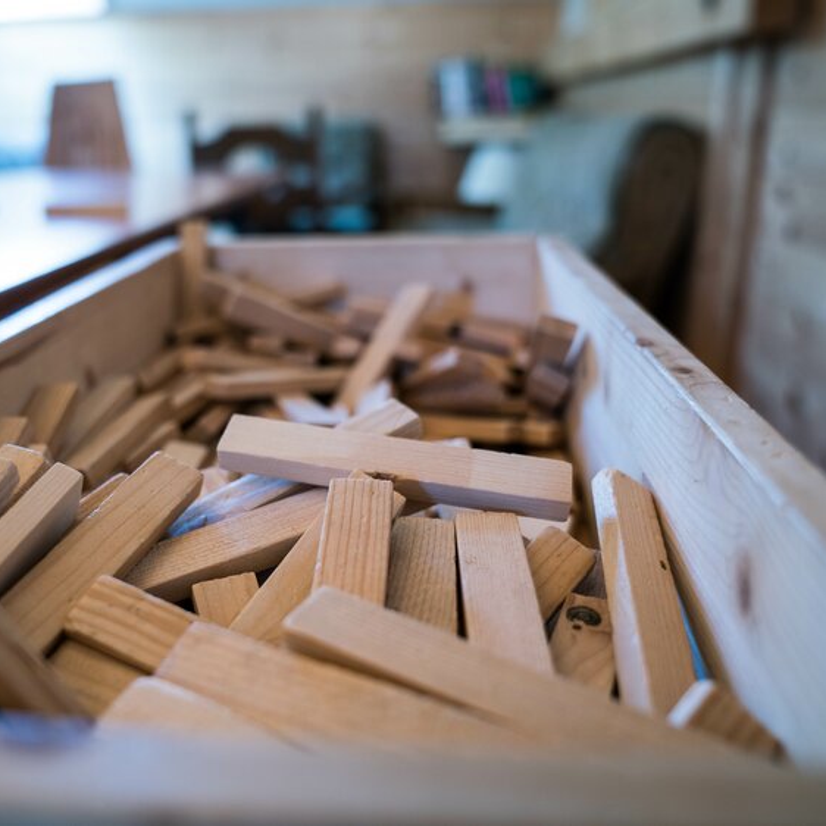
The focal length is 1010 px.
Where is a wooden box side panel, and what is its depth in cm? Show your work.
Position in the image: (401, 265)
Endpoints: (213, 253), (540, 279)
Size in the image = sqrt((540 - 213)^2 + (279 - 253)^2) = 328 px
True size ≈ 27.0 cm
Distance = focal length * true size / size in the image = 1010 * 27.0 / 328 = 83.1 cm
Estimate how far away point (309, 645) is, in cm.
42.6
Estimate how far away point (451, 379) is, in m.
0.702
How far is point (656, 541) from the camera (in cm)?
48.8
